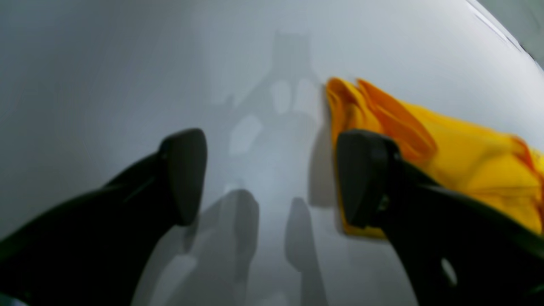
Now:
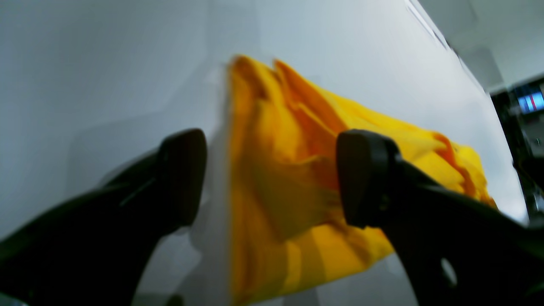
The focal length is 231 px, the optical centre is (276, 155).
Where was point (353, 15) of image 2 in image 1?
[414, 44]
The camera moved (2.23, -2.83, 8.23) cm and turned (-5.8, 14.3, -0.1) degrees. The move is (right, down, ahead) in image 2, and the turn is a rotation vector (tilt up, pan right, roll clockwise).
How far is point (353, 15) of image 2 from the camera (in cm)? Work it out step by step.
Match in image 1: (414, 44)
Lens distortion: small
With the camera's turn undone = (414, 44) rotated by (5.8, -14.3, 0.1) degrees = (350, 28)
Shift in y = 28 - 15 = 13 px
Pixels from centre = 28 - 155 = -127 px
Depth = (focal length * move down - pixels from centre * move ahead) / shift = (231 * (-2.83) - (-127) * 8.23) / 13 = (-653.73 - (-1045.21)) / 13 = 391.48 / 13 = 30.1 cm
